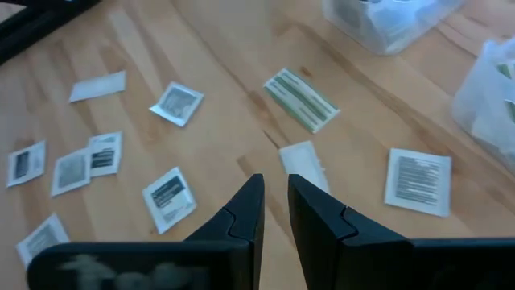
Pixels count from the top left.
Suppose the robot is aiming for the greenish strip but is positioned above the square printed packet at column 418, row 181 by mistake. To fix this, should it move left or right?
left
If I pad the canvas so the square printed packet at column 418, row 181 ends up centred, which side needs no padding, right or left?
left
Reading the photo as a north-up map, which of the square printed packet at column 418, row 181 or the greenish strip would you reach first when walking in from its northern edge?
the greenish strip
